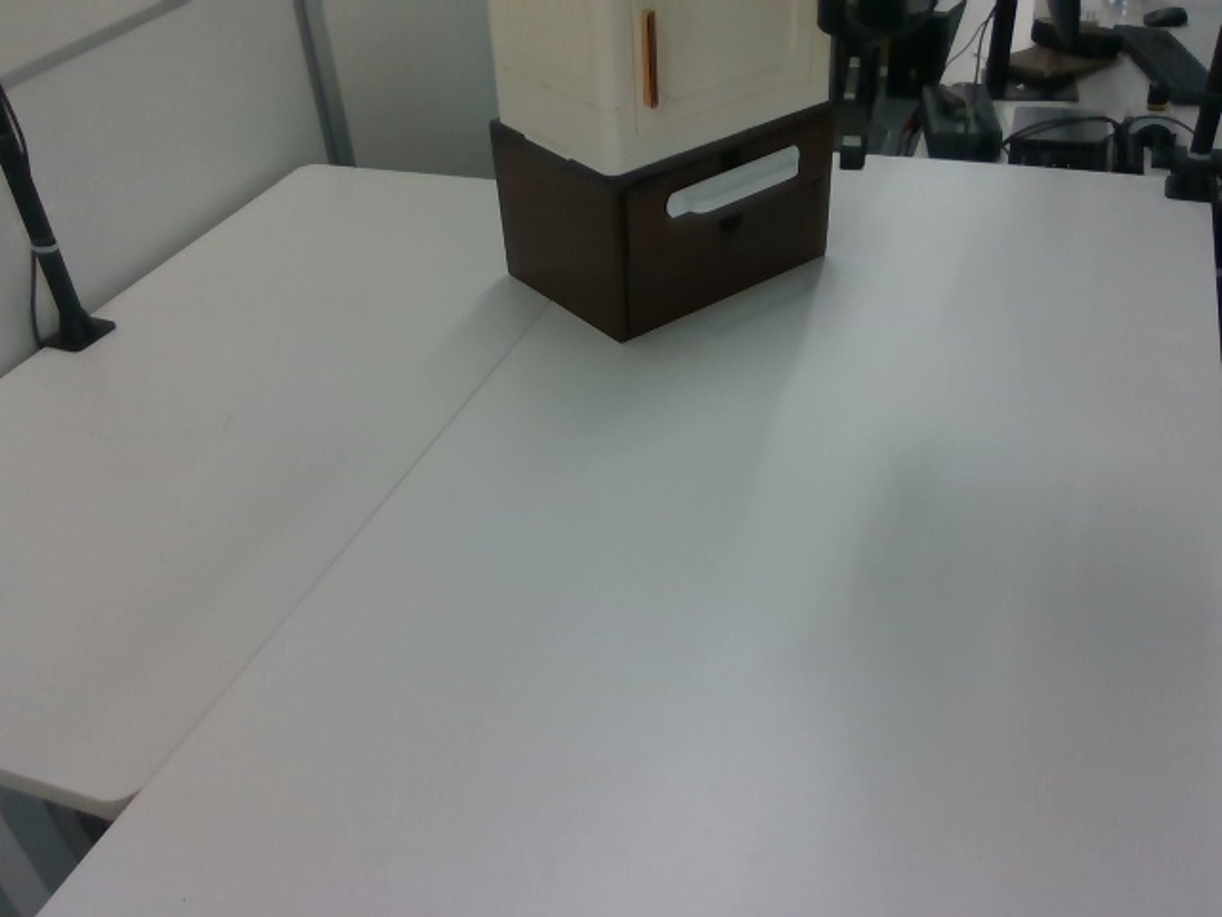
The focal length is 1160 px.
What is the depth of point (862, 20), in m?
0.951
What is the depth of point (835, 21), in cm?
96.1
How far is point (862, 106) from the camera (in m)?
0.973
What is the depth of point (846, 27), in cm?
95.9
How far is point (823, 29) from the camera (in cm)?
97.6
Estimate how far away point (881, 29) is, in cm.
95.7
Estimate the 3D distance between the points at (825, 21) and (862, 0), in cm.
3.7
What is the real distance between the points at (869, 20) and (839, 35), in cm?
2.8
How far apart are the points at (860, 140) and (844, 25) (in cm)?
11.3
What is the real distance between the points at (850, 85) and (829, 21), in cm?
5.4
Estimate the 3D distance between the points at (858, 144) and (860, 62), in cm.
8.8
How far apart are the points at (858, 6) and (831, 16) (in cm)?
2.5
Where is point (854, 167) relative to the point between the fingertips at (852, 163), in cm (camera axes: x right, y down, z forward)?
0.0, 0.5, -0.6
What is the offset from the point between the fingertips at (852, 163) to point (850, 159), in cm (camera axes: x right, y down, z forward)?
-0.5, 0.1, -1.6
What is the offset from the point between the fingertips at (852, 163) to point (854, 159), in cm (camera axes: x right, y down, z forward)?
-0.2, 0.1, -1.8
